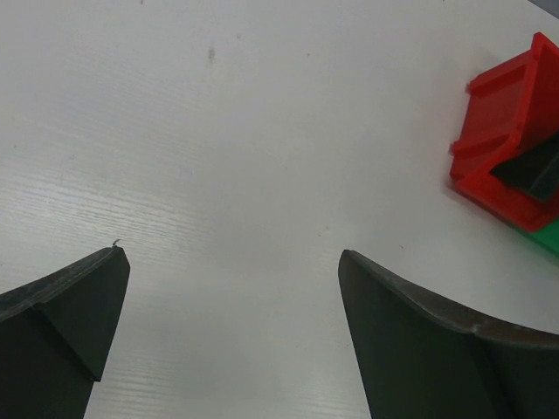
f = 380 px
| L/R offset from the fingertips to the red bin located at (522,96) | right by 287 millimeters |
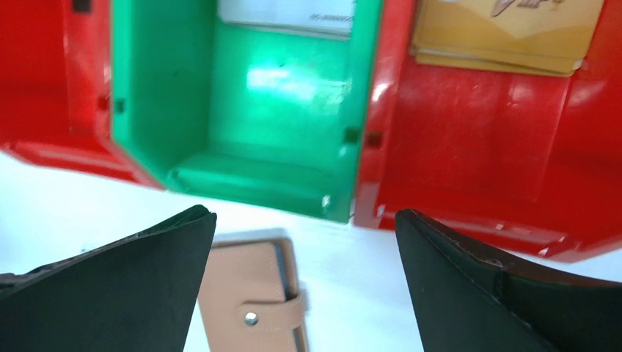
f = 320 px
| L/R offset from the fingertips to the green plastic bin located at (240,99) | left by 44 millimeters |
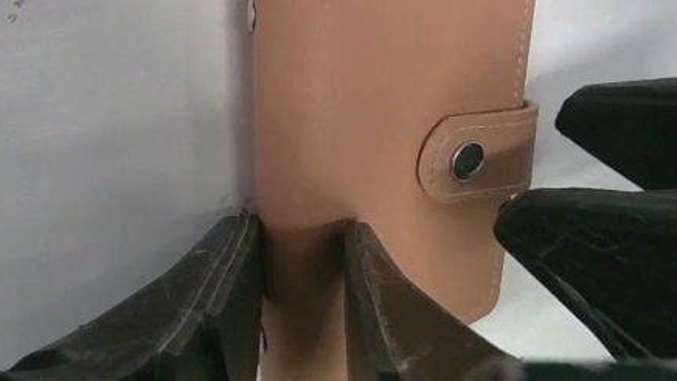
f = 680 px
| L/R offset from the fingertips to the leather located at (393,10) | right by 19 millimeters |
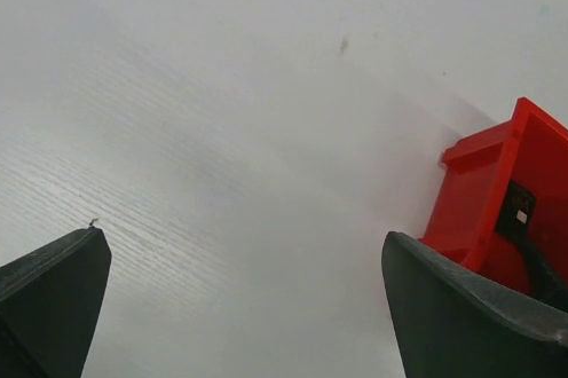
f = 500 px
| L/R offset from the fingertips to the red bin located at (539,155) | right by 231 millimeters |
